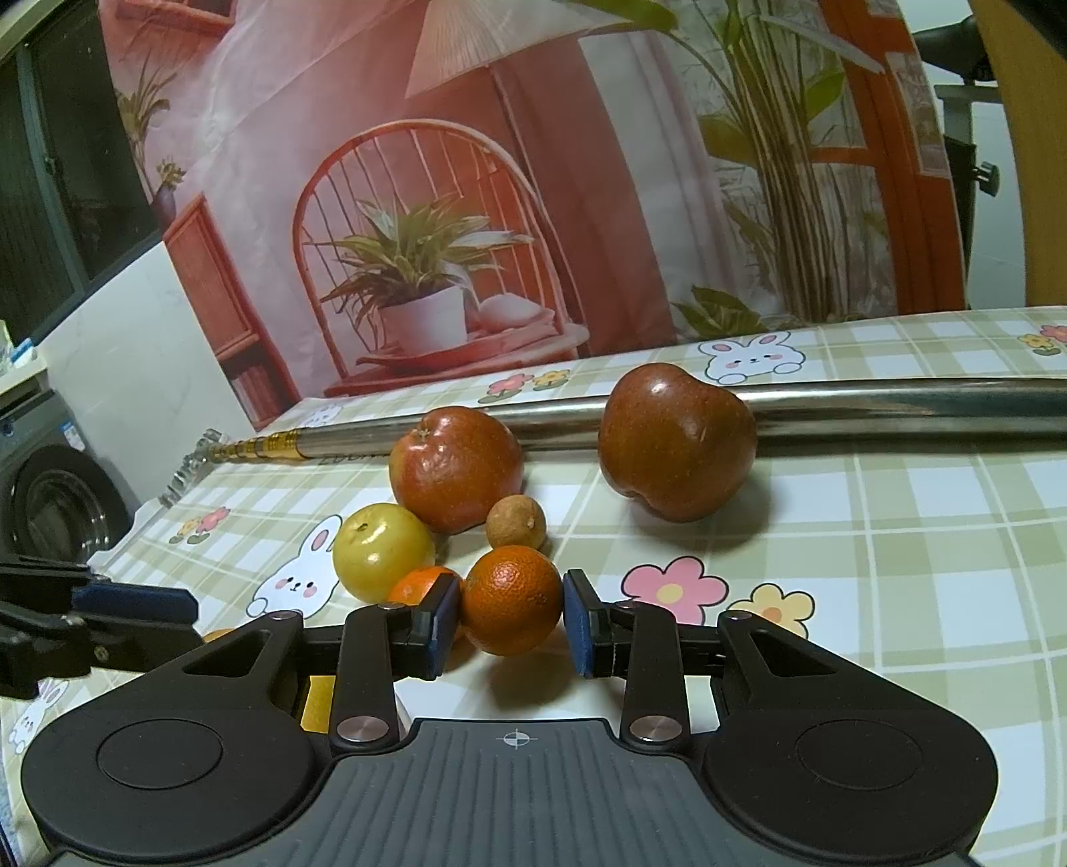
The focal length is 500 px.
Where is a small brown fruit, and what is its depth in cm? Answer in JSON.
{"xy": [515, 523], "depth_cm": 22.2}
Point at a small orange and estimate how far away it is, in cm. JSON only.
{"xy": [511, 597], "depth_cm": 12.9}
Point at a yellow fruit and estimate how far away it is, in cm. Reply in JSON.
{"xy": [382, 559], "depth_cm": 21.9}
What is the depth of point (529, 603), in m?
0.130
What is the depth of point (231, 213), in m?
0.692
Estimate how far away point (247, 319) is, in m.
0.823
